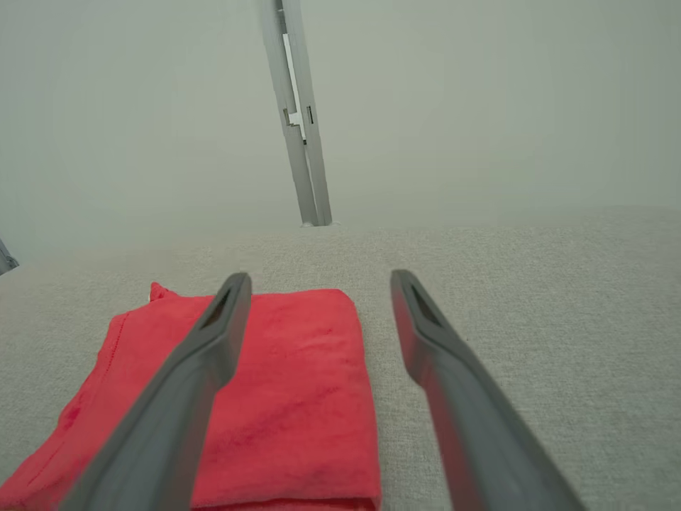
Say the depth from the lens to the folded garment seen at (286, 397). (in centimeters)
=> 21
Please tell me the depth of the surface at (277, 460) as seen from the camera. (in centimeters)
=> 18
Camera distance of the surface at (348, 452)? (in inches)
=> 7
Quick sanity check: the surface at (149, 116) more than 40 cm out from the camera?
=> Yes
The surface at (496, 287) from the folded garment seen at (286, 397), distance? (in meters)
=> 0.22
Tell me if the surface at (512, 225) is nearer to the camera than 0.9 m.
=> Yes
